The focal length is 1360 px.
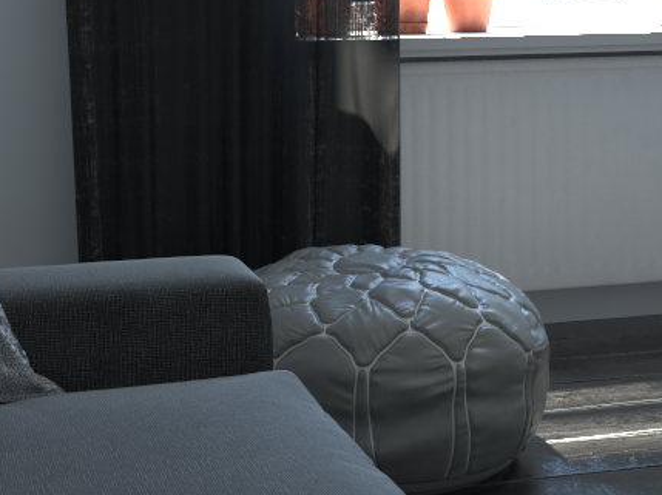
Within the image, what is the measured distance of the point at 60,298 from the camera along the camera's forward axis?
190 cm

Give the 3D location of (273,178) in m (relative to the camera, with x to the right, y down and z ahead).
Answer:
(-0.13, -0.16, 3.16)

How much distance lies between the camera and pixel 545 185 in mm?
3520

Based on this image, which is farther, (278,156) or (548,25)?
(548,25)

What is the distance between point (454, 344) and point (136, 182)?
92cm

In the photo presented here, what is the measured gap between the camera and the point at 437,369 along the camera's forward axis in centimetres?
239

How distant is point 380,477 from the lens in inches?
61.6

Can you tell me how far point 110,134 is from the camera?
3014 mm

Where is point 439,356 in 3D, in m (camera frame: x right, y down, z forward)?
(0.18, 0.18, 2.40)

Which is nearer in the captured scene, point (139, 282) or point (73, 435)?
point (73, 435)

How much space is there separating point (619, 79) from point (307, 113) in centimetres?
91

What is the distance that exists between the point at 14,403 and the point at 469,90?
74.1 inches

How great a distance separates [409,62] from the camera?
3.40m

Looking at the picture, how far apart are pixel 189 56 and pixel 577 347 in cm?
122

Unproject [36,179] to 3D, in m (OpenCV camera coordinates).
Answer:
(-0.68, -0.15, 3.11)

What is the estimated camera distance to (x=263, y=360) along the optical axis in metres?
1.99

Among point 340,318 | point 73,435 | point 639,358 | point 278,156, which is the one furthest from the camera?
point 639,358

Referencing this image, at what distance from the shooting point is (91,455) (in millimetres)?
1538

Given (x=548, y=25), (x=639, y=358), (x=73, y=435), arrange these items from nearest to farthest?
1. (x=73, y=435)
2. (x=639, y=358)
3. (x=548, y=25)

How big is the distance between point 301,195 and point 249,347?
118 centimetres

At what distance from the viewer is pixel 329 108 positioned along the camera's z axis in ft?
10.4

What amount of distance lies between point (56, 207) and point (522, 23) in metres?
1.53

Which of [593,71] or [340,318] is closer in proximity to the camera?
[340,318]
